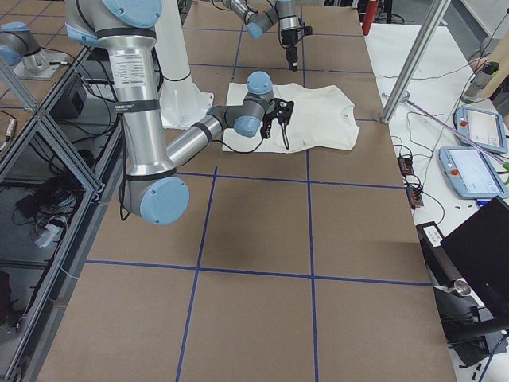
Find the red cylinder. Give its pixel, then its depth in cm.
(371, 12), 199.0 cm
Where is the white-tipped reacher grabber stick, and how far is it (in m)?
(406, 96), 1.696 m
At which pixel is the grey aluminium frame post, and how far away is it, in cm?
(436, 16), 102.7 cm
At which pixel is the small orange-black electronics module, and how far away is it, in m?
(406, 165), 1.378 m
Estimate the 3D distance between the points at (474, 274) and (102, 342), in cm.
116.7
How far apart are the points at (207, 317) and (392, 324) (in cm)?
58.0
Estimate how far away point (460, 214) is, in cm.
126.5
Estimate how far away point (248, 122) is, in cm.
87.3
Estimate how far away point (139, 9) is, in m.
0.557
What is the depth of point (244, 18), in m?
1.400
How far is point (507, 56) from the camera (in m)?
1.518
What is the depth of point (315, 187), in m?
1.223
